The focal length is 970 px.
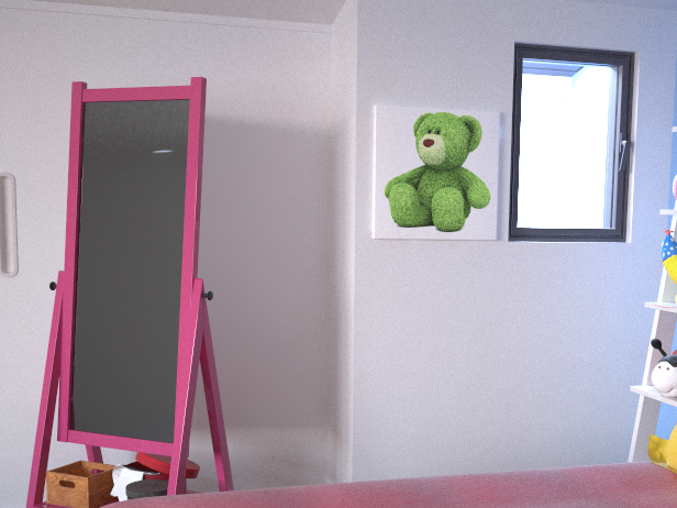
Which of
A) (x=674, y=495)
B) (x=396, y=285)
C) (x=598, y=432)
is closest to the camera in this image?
(x=674, y=495)

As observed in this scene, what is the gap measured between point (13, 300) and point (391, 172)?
1.35m

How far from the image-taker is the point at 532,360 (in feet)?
11.4

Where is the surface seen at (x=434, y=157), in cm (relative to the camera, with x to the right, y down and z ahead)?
(33, -33, 333)

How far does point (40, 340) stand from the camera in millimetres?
3425

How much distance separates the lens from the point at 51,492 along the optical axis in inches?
121

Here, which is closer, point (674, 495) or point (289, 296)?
point (674, 495)

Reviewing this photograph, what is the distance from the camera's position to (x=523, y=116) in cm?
348

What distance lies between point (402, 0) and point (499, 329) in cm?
117

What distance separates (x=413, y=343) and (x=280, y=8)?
1241 millimetres

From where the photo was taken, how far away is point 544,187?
3518 mm

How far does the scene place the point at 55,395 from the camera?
3.15 m

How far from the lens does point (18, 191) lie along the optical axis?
339 cm

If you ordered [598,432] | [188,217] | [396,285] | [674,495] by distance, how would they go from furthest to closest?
[598,432] → [396,285] → [188,217] → [674,495]

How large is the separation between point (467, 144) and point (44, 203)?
4.75 feet

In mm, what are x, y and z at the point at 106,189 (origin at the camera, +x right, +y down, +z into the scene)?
(-721, -196, 3133)

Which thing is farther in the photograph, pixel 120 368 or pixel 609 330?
pixel 609 330

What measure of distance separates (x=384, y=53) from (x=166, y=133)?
2.54ft

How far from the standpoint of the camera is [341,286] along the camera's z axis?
348 cm

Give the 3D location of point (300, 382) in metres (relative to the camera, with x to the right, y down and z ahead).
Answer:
(-0.14, 0.48, 3.65)

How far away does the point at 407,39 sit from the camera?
10.8 ft

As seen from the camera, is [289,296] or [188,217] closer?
[188,217]

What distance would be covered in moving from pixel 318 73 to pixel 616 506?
6.78 ft
